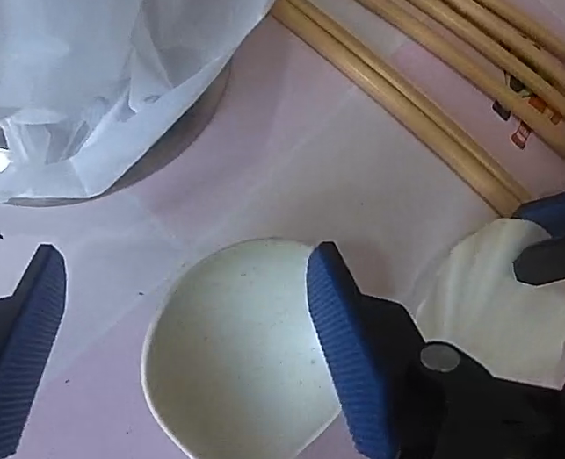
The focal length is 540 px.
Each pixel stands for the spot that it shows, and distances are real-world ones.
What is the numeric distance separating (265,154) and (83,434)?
0.326 feet

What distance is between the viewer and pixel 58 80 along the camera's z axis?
6.6cm

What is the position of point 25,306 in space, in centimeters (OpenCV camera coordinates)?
(-4.6, 1.6, 9.1)

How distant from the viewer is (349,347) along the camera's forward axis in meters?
0.10

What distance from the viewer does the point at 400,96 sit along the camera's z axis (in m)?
0.18

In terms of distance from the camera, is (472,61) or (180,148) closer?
(180,148)

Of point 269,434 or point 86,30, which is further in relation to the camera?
point 269,434

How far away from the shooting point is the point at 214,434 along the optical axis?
0.13m

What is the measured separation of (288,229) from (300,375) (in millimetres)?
46

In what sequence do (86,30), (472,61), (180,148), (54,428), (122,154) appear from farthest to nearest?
(472,61), (180,148), (54,428), (122,154), (86,30)

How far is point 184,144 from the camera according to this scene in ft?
0.53

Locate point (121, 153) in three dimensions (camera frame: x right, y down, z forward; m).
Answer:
(-0.032, -0.015, 0.104)

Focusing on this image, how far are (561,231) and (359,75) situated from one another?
0.09 metres

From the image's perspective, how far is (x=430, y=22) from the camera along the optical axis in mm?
200

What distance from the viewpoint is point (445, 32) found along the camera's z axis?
0.657 feet

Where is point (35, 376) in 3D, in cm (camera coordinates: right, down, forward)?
(-4.6, 3.0, 9.4)

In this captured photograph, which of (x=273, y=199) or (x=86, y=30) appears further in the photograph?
(x=273, y=199)

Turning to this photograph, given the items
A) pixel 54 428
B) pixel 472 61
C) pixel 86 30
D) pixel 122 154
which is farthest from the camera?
pixel 472 61

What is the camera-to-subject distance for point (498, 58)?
0.20 m

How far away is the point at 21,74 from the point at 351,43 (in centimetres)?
14.2

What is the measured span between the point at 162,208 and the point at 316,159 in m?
0.05

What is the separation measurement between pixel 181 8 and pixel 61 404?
0.11 meters

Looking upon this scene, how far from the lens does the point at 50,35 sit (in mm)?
58
